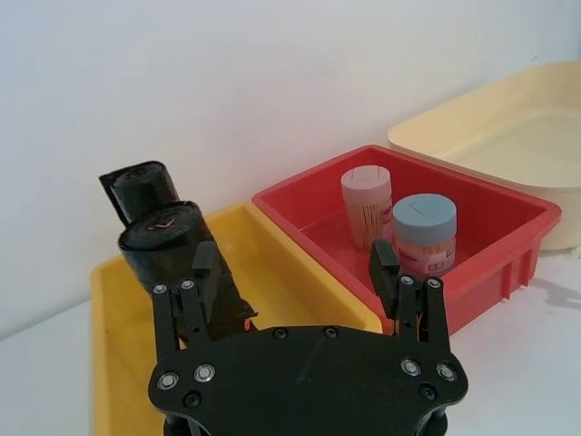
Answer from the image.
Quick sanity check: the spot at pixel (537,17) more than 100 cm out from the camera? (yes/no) No.
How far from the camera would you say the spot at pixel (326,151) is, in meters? I'd estimate 0.536 m.
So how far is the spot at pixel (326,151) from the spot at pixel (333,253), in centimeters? About 19.5 cm apart.
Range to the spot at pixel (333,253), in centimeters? Somewhere near 40.2 cm.
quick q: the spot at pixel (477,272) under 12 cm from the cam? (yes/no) No.
